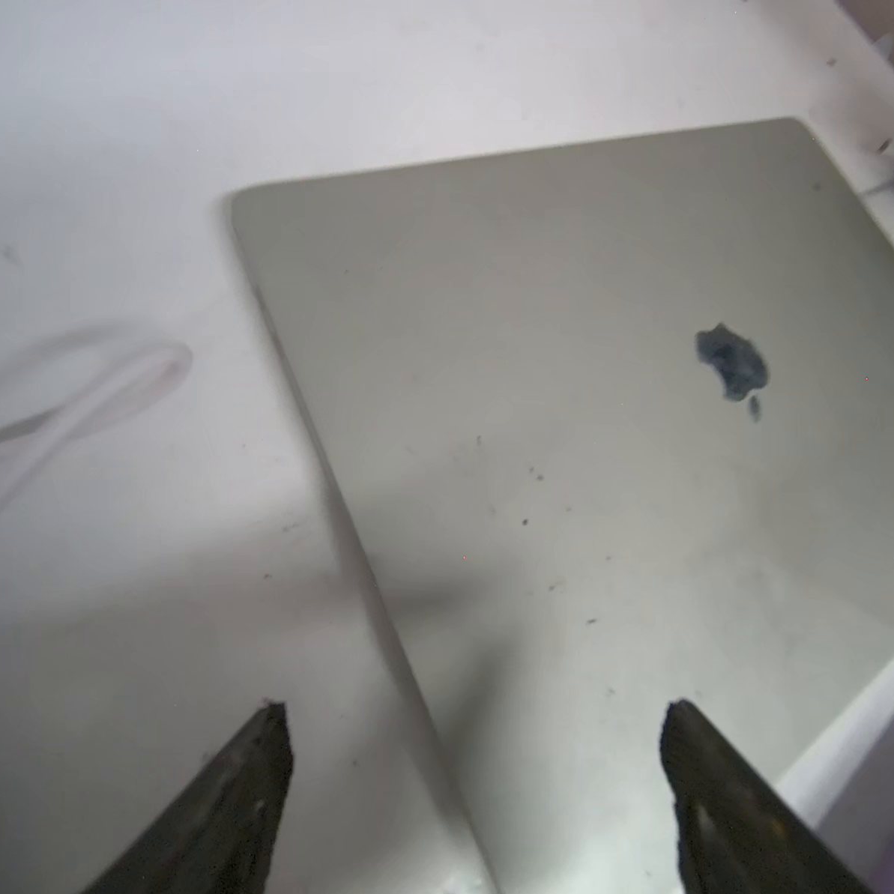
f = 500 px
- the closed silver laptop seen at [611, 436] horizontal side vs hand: Right.
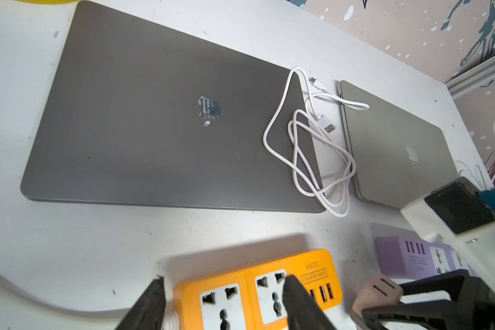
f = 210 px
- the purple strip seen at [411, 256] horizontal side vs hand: Right.
